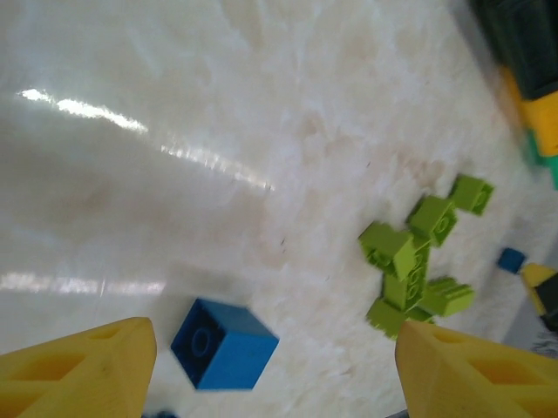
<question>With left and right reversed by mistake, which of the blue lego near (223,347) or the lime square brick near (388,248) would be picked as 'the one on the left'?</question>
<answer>the lime square brick</answer>
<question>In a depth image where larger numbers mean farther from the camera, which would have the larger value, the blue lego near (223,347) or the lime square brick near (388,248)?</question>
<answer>the lime square brick</answer>
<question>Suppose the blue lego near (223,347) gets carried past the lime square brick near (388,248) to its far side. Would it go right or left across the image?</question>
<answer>right</answer>
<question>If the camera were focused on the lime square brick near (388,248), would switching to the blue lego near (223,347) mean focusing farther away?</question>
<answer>no</answer>
